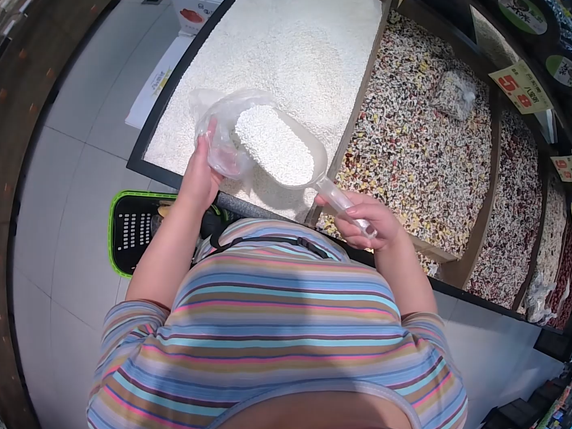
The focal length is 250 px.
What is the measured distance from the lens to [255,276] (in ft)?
0.837

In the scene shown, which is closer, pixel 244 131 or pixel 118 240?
pixel 244 131

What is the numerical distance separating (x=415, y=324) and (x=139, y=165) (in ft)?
1.902

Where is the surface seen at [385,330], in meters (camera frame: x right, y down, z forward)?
(0.105, 0.120, 0.224)

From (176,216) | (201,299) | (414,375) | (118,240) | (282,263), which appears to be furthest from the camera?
(118,240)

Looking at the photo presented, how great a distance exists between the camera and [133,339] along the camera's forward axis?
0.596 ft

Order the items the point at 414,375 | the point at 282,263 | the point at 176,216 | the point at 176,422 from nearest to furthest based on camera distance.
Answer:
the point at 176,422
the point at 414,375
the point at 282,263
the point at 176,216

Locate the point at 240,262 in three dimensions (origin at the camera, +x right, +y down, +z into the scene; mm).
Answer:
(-49, 52, 264)

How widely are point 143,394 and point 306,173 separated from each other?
37.5 cm

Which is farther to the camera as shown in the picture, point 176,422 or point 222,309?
point 222,309

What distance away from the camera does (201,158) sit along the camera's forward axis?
349 millimetres

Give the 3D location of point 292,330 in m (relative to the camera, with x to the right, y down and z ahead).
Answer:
(0.007, 0.105, 0.208)

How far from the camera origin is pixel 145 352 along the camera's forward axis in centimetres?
17.1

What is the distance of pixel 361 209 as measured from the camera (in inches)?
13.43

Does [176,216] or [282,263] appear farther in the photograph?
[176,216]

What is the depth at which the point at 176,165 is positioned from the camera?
18.33 inches

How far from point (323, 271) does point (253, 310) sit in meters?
0.094

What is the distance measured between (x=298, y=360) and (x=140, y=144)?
19.56 inches

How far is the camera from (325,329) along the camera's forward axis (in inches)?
8.36

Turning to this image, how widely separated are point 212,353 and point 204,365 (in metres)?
0.013

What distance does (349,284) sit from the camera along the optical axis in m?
0.270

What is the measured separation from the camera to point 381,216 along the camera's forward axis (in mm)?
340

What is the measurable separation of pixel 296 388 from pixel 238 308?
0.324ft
